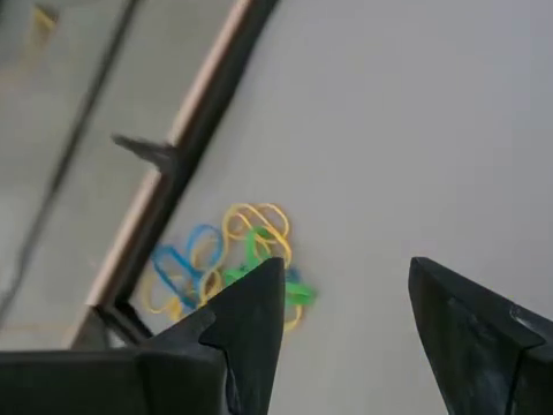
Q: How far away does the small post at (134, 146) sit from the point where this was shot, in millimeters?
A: Roughly 351 millimeters.
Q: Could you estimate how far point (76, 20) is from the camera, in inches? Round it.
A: Approximately 67 inches.
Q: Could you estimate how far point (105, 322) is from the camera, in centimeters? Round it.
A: About 36 centimeters from the camera.
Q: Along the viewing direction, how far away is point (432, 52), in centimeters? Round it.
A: Roughly 26 centimeters from the viewpoint.
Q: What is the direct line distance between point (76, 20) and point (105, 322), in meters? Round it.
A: 1.79 meters
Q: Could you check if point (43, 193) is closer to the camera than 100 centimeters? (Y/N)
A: N
